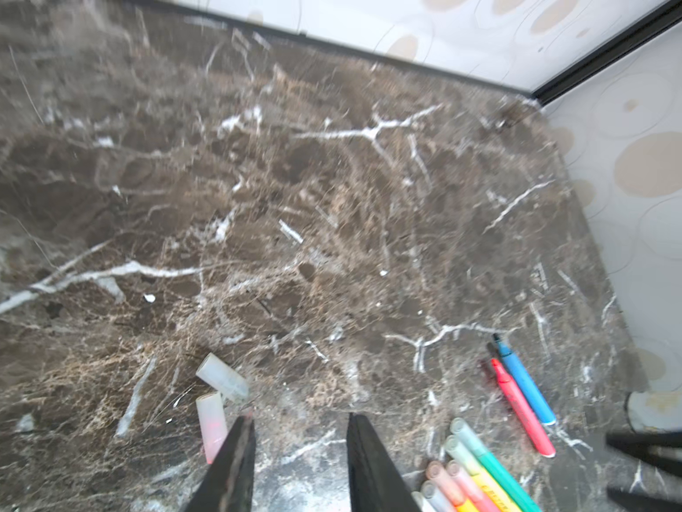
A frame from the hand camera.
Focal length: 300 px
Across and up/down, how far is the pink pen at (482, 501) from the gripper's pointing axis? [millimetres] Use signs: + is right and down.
166, 215
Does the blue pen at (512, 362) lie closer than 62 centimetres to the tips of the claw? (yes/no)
Yes
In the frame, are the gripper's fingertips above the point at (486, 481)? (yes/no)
Yes
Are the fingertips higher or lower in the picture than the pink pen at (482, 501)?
Higher
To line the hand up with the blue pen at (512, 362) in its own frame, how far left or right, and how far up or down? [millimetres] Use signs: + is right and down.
241, 157
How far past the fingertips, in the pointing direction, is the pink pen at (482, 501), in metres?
0.086
